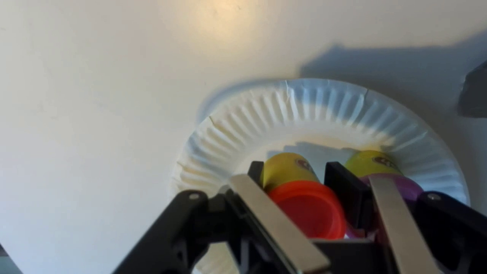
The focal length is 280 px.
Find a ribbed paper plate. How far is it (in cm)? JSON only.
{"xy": [320, 118], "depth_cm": 19.9}
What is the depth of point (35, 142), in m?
0.26
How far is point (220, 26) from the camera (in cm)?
19.4
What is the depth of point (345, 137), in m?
0.20
